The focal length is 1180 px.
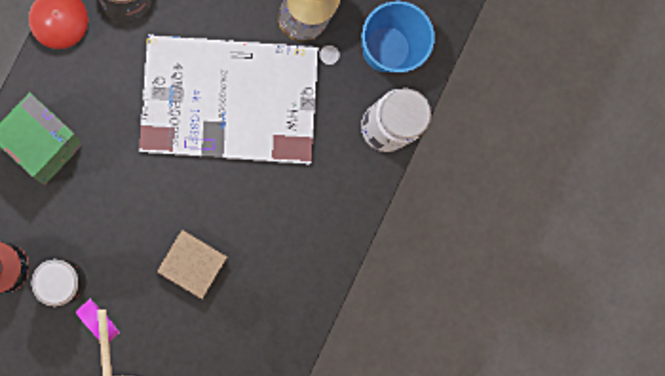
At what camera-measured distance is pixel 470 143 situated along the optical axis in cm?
224.7

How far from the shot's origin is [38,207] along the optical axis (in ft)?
4.773

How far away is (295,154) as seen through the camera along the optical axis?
1487mm

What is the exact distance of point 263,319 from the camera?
1.482 meters

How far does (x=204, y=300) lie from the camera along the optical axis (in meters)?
1.474

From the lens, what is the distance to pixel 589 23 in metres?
2.293

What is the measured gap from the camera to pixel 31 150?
133.6 centimetres

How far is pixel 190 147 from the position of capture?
1471 millimetres

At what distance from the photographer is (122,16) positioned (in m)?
1.439
